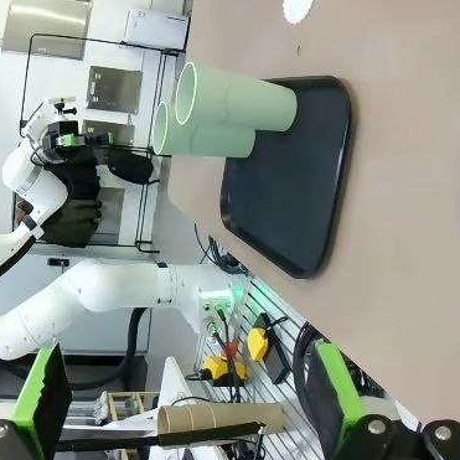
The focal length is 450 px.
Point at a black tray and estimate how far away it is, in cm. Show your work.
Location: (279, 192)
Opposite edges: (269, 258), (303, 77)
Apparent size = √((303 − 269)² + (258 − 77)²) = 184 px
Actual size ≈ 26.5 cm
Depth = focal length × actual size ÷ apparent size = 450 × 26.5 ÷ 184 = 64.8 cm
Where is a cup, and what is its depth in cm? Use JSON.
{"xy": [213, 96], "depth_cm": 56.2}
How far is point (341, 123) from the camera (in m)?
0.512
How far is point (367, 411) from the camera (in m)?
0.101
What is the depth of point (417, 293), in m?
0.384
